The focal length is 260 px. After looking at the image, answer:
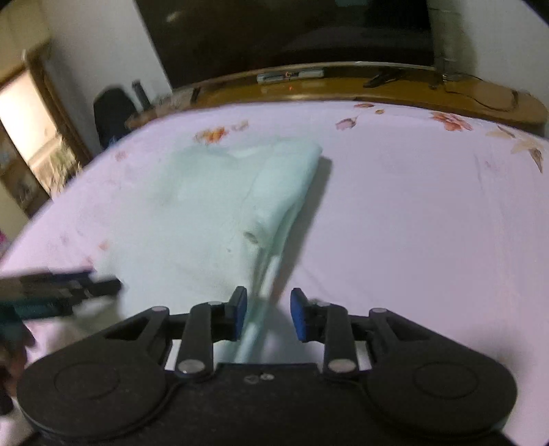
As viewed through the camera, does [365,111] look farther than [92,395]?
Yes

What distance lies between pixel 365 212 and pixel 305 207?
6.0 cm

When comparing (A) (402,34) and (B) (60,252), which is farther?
(A) (402,34)

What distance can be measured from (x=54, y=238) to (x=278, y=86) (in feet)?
2.924

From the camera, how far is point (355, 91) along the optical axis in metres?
0.668

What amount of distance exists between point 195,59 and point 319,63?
22.46 inches

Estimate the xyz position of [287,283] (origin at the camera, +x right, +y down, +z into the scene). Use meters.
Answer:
(0.013, 0.038, 0.197)

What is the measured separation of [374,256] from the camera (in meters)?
0.193

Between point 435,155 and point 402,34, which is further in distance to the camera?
point 402,34

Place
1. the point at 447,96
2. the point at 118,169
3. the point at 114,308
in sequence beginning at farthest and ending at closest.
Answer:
the point at 447,96 > the point at 118,169 > the point at 114,308

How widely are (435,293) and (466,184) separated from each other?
146 millimetres

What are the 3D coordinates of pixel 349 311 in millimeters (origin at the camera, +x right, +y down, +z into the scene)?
(55, 53, 168)

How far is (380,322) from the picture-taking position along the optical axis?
0.079 meters

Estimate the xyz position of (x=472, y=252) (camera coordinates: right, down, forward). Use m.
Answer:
(0.169, 0.014, 0.164)

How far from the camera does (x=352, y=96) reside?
65.0 centimetres

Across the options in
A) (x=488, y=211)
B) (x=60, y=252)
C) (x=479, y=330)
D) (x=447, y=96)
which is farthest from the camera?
(x=447, y=96)

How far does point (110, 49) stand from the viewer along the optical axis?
4.308ft

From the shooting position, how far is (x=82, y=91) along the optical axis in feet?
6.143

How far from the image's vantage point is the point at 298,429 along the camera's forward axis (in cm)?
3.8

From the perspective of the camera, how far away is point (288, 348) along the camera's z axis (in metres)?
0.161

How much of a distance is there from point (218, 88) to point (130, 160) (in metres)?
0.780

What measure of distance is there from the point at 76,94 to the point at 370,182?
10.921 feet

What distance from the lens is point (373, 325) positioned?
8.1 cm
